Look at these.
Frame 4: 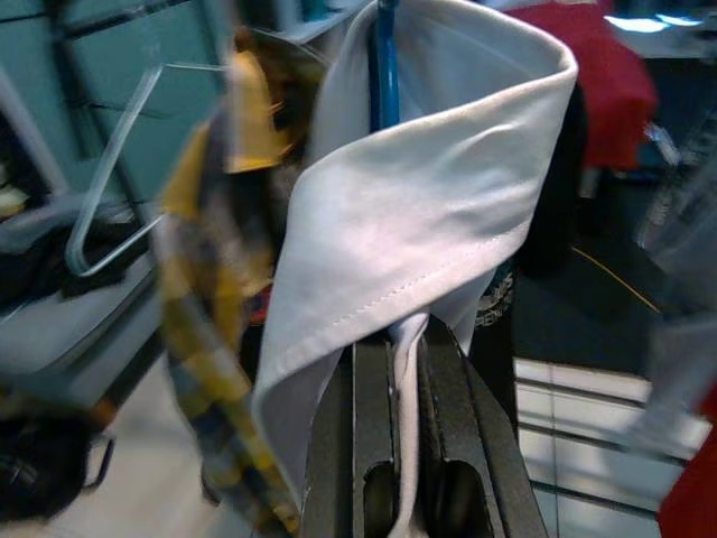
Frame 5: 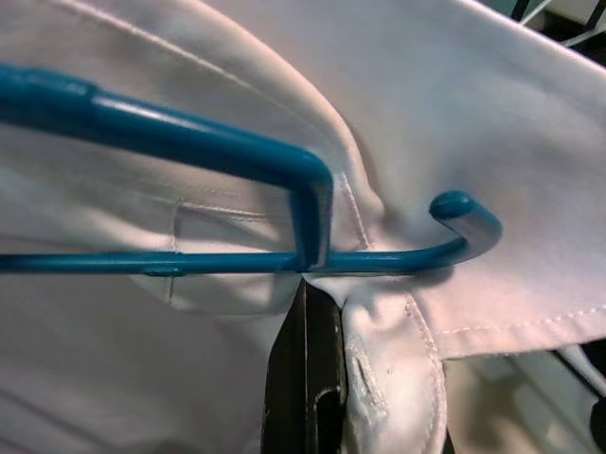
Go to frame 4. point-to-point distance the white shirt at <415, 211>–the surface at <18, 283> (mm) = 953
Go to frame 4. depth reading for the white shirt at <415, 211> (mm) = 91
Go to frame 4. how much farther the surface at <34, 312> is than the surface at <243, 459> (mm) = 327
